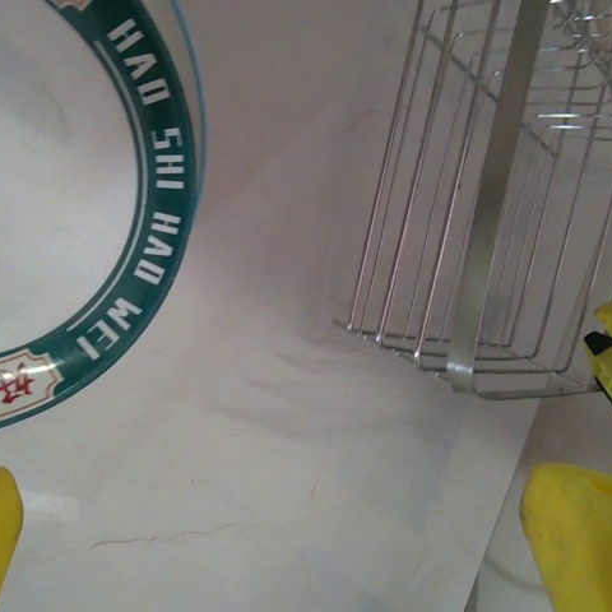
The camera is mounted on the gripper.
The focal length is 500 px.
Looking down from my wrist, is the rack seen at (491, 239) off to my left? No
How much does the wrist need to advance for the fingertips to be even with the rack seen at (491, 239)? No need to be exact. 7 inches.
